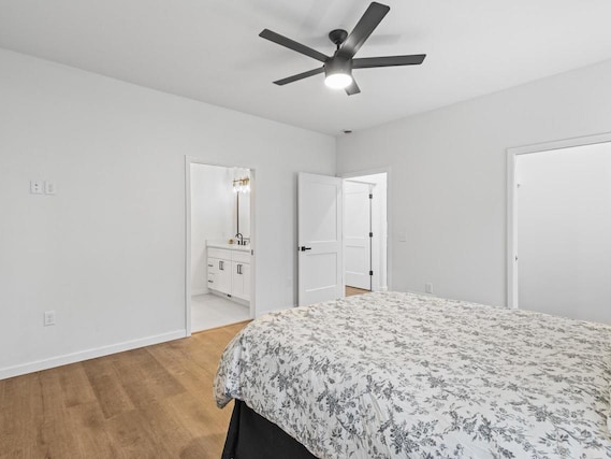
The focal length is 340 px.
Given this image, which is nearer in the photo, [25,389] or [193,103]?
[25,389]

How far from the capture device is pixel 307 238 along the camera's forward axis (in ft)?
15.5

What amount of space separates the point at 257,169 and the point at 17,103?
233 centimetres

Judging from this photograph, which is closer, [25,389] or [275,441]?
[275,441]

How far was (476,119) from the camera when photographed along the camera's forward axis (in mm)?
3632

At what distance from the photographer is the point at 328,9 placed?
7.02ft

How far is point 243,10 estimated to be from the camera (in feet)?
7.16

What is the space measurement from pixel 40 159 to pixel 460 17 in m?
3.42

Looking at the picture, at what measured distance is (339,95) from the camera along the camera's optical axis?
3.58 m

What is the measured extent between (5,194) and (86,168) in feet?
1.99

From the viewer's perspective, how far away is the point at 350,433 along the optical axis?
3.65 feet

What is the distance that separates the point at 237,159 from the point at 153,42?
1.70 meters

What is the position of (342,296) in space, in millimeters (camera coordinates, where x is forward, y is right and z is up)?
(5159, 559, -1019)

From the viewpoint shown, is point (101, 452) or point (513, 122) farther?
point (513, 122)

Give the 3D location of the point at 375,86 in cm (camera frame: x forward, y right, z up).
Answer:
(333, 69, 141)

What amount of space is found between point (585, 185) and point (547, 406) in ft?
13.0

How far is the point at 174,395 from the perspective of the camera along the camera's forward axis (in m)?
2.47

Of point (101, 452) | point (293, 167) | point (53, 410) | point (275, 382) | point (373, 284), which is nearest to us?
point (275, 382)

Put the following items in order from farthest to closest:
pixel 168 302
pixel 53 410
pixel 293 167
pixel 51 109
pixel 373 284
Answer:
pixel 373 284
pixel 293 167
pixel 168 302
pixel 51 109
pixel 53 410

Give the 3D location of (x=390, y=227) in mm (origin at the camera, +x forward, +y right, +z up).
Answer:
(4481, 1130, 28)

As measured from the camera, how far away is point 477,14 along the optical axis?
2.20m

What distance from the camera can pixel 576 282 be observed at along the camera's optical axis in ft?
12.7

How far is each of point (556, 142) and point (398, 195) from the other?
1.74 m
